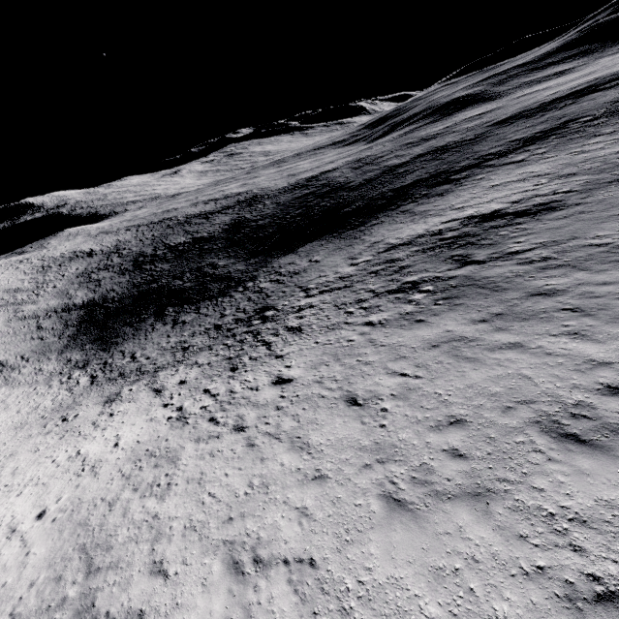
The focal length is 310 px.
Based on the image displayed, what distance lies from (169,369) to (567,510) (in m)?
26.1

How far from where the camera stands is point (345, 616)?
5647 millimetres

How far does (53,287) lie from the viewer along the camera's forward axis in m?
61.9

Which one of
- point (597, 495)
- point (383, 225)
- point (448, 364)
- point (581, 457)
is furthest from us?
point (383, 225)

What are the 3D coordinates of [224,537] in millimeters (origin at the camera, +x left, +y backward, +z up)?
(2279, -8257, -6079)

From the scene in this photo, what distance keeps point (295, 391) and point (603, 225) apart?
16.7 metres

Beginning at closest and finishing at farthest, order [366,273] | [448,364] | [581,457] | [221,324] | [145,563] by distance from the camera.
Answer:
[581,457]
[145,563]
[448,364]
[366,273]
[221,324]

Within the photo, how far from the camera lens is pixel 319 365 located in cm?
1496

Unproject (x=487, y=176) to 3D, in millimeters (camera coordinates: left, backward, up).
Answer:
(-17522, -30561, 13047)

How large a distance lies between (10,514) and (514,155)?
4649cm

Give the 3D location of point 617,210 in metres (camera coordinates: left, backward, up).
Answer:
(-15.45, -15.60, 4.95)

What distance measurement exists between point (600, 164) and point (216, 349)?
31026 mm

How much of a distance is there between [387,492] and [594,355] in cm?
699

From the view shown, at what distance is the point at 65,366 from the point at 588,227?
174ft

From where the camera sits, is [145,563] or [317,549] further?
[145,563]

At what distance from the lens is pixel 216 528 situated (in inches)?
340

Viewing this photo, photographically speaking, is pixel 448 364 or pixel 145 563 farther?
pixel 448 364

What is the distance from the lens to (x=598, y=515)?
5566 mm

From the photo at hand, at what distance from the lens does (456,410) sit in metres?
9.02

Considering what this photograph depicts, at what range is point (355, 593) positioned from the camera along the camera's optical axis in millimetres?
5913

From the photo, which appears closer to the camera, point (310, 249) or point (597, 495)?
point (597, 495)

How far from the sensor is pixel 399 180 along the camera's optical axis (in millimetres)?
44343

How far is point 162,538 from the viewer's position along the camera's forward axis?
9.03 metres
